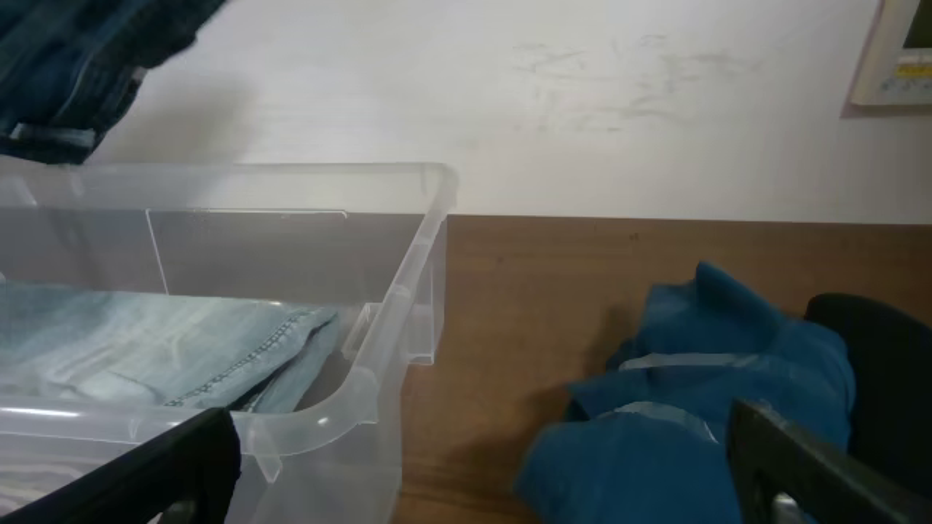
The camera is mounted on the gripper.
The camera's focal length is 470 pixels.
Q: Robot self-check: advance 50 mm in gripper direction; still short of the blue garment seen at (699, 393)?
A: yes
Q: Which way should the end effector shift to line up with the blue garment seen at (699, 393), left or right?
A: Right!
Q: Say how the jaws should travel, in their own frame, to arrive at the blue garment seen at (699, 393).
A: Right 118 mm, down 87 mm, forward 114 mm
